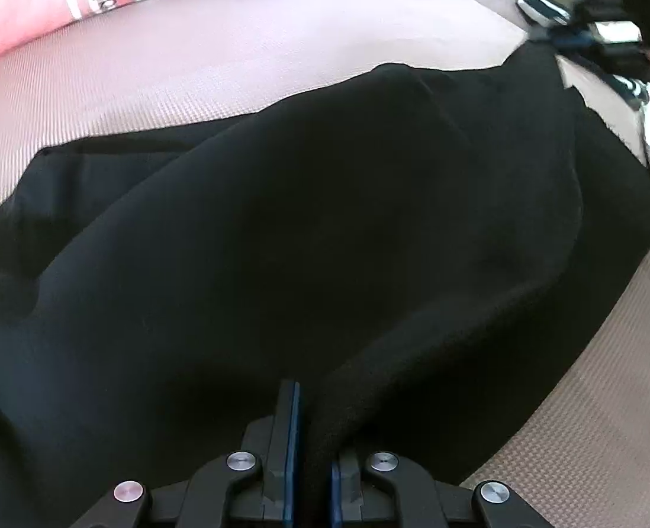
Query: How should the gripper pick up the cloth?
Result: Pinch a raised fold gently
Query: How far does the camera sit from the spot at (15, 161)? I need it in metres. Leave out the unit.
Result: 0.167
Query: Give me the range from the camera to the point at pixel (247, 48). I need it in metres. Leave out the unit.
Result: 0.256
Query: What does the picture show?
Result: A robot gripper is at a rumpled black cloth lying on a pale, textured surface, with a pinkish-red item and some dark items at the top corners.
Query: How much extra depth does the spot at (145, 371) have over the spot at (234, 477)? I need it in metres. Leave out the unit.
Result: 0.044
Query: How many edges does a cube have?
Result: A cube has twelve edges.
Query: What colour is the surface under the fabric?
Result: Pale pinkish beige
